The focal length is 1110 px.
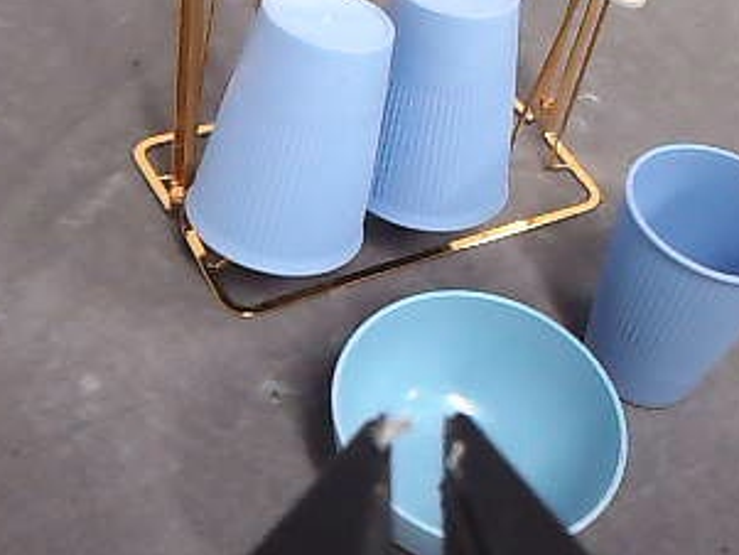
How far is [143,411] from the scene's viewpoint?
48.6 cm

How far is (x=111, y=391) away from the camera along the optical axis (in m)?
0.490

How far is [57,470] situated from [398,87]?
0.695 feet

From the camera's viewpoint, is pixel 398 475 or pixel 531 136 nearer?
pixel 398 475

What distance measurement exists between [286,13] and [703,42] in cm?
41.1

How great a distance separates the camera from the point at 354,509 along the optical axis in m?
0.100

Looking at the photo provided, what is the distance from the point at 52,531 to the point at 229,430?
0.081 m

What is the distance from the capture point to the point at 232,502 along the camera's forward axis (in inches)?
18.34

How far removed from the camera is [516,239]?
595 mm

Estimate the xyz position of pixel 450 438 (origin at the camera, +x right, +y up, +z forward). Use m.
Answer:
(0.008, -0.017, 0.117)

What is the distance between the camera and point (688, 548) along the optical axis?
1.597ft

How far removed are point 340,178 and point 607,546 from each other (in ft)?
0.633

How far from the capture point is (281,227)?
0.473m

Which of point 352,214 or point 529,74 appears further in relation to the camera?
point 529,74

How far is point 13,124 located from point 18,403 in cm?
17.7

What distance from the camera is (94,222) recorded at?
0.553 metres

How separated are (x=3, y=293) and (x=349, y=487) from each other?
1.451 ft

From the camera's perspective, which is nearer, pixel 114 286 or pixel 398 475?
pixel 398 475

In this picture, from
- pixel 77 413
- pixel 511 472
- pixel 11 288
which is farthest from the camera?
pixel 11 288

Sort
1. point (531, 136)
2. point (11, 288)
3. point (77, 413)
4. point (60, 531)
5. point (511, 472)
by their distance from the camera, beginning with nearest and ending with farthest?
point (511, 472) < point (60, 531) < point (77, 413) < point (11, 288) < point (531, 136)

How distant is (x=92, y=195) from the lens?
1.850 feet

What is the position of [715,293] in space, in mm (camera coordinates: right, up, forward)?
(141, -7, 451)

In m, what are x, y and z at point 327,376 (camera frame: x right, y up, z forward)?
(-0.019, -0.045, 0.514)
